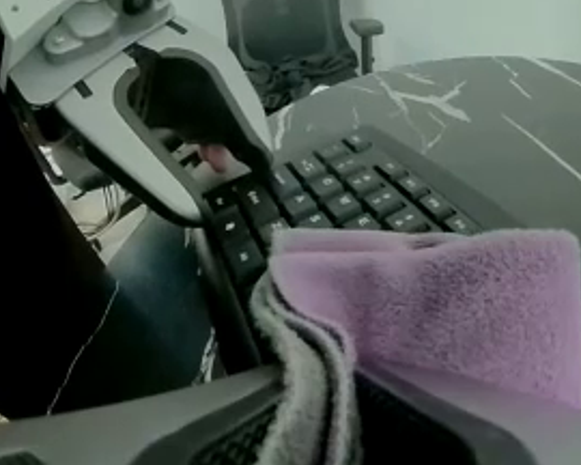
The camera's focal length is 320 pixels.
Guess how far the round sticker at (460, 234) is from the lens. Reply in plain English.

There isn't a round sticker in this view.

